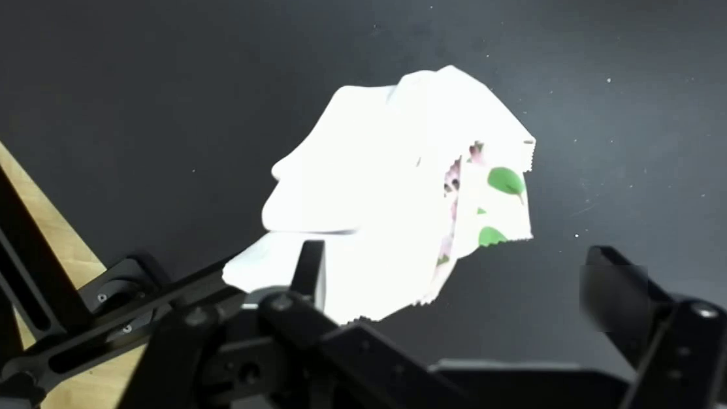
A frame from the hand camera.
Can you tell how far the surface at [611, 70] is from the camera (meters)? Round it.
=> 0.43 m
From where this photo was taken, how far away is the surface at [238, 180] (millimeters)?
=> 451 mm
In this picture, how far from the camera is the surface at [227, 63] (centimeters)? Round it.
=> 43 cm
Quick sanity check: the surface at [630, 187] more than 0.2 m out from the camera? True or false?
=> true
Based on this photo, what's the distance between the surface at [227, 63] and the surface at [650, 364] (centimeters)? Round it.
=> 41 cm
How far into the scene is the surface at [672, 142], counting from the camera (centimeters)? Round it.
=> 44 cm
